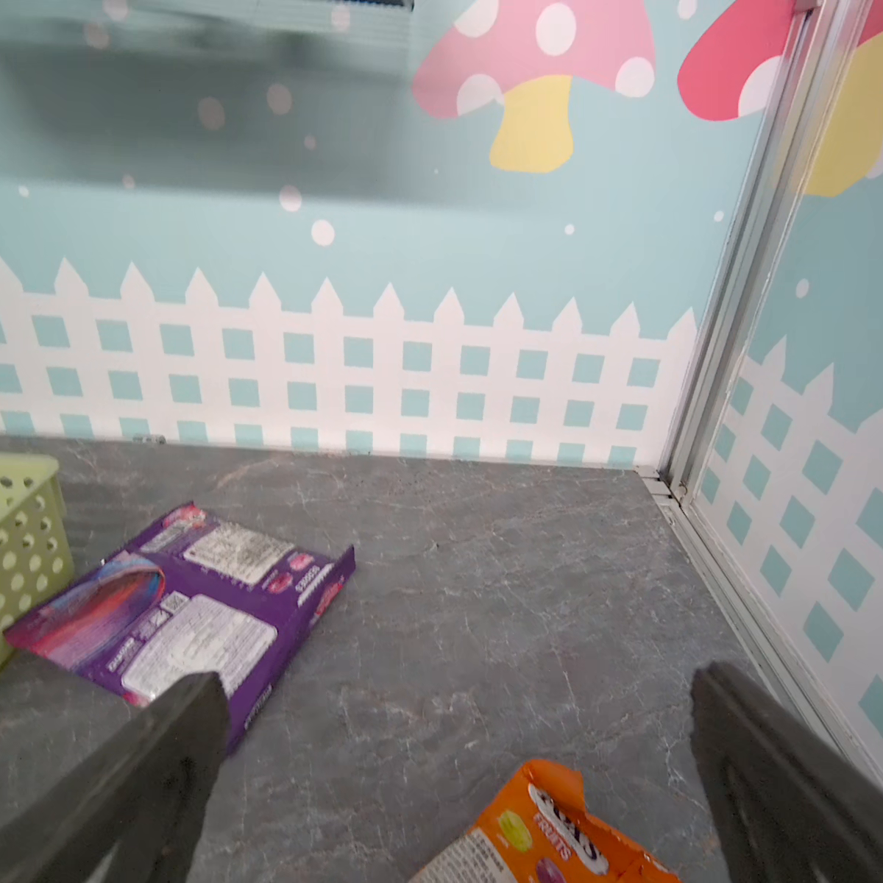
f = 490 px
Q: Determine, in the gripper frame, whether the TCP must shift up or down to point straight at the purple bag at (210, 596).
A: down
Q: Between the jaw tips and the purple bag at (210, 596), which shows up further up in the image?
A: the purple bag at (210, 596)
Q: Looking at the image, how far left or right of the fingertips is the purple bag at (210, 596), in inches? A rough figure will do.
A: left by 6 in
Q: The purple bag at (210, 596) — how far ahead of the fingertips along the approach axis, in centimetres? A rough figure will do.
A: about 18 cm
